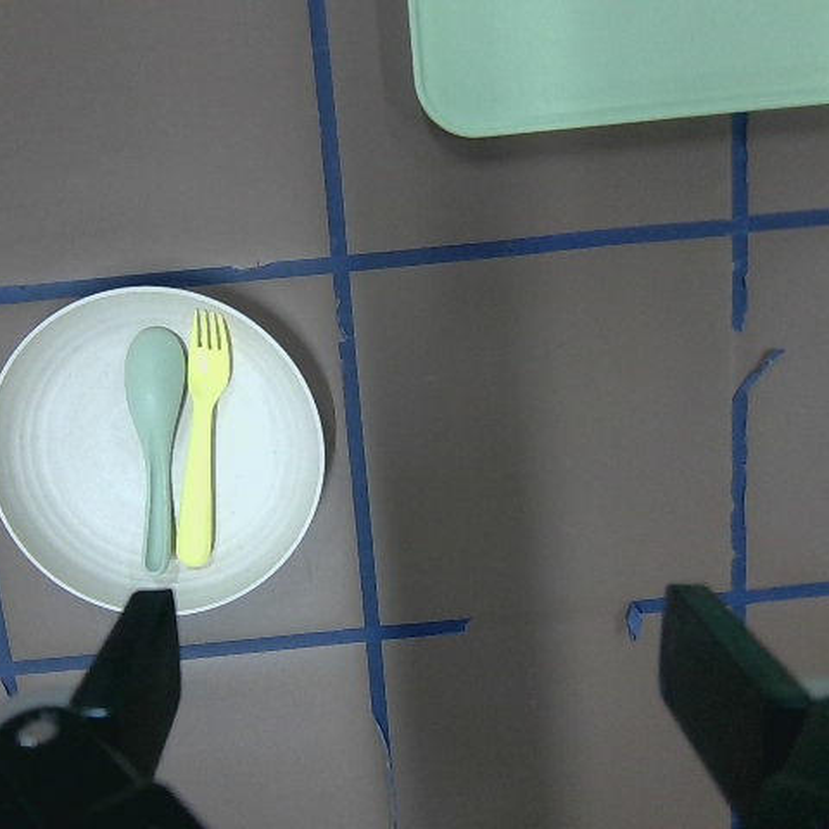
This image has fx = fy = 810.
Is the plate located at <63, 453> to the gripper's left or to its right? left
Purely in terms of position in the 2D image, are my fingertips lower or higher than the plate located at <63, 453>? lower
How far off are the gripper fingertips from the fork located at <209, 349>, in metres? around 0.35 m
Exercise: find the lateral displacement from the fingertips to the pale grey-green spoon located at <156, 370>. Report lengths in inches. left: 6 in
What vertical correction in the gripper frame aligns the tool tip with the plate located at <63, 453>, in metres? down: 0.06 m
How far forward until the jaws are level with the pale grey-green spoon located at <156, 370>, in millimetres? around 328 mm
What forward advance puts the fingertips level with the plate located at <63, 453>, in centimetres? around 34 cm
